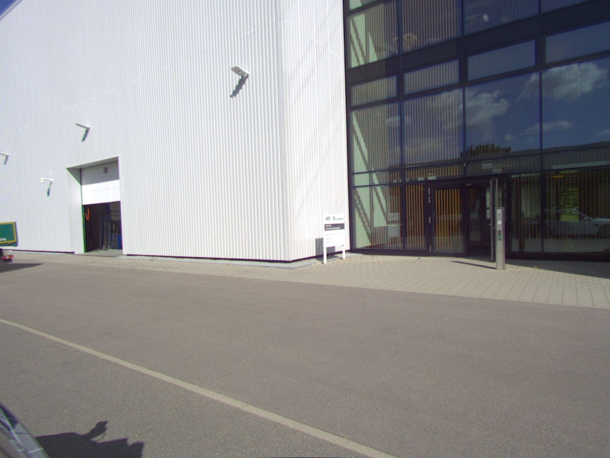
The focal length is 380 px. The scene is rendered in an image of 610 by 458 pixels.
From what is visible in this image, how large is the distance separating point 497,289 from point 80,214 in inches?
803

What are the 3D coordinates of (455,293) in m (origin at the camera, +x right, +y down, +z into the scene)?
(2.72, 1.13, 6.87)

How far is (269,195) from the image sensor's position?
11.8 meters

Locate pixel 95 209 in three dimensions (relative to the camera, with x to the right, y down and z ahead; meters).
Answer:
(-13.23, -1.18, 24.02)

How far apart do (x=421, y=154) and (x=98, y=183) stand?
51.6 ft

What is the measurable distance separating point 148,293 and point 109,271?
5059 millimetres

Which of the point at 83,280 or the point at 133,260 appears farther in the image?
the point at 133,260

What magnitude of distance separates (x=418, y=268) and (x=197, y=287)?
5579 millimetres

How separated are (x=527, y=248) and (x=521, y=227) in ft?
2.03

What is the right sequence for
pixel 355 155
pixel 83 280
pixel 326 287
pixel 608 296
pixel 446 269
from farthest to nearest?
pixel 355 155
pixel 83 280
pixel 446 269
pixel 326 287
pixel 608 296

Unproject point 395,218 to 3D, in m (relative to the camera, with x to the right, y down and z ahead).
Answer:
(3.23, -0.35, 13.53)

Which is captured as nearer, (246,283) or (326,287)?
(326,287)

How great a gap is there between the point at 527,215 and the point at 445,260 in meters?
2.63

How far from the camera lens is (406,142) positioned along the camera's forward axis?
43.6 feet

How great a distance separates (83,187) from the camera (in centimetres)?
2013

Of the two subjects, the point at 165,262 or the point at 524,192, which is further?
the point at 165,262

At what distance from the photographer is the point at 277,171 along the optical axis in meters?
11.6

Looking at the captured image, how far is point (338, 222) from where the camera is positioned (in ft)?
40.4

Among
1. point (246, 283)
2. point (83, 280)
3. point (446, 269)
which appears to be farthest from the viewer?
point (83, 280)

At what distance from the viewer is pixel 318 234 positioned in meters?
12.8

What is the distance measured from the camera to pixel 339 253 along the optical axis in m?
14.3

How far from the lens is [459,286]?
7567 mm

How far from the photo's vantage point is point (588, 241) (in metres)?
10.3
